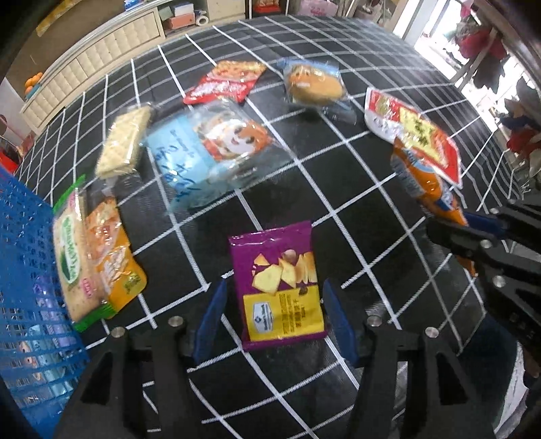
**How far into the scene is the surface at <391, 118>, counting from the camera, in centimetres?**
17.2 centimetres

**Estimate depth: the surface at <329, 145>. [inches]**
6.3 inches

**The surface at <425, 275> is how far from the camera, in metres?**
0.135 metres

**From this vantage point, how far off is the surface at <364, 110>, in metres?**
0.172 metres

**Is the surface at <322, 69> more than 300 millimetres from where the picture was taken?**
No

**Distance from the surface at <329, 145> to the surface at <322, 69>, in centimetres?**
8.9 centimetres

